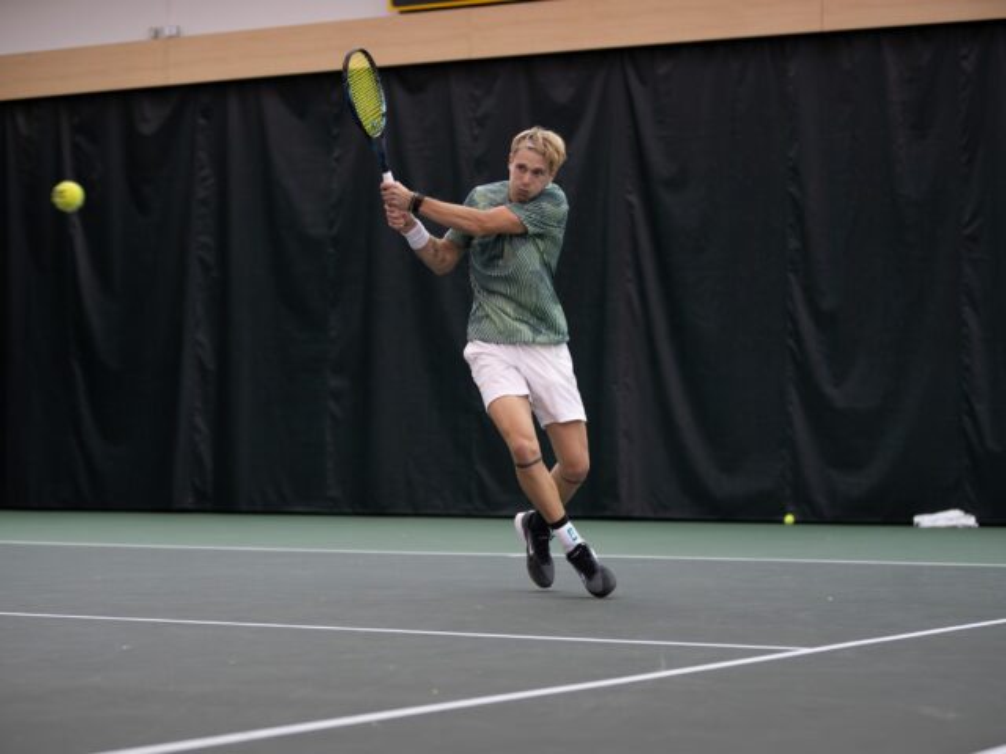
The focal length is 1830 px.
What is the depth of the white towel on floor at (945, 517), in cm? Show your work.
Endpoints: (912, 519), (976, 519)
Real size ≈ 36.9 cm
Apparent size = 976 - 912 = 64 px
Depth = focal length * real size / apparent size = 1830 * 36.9 / 64 = 1055.1 cm
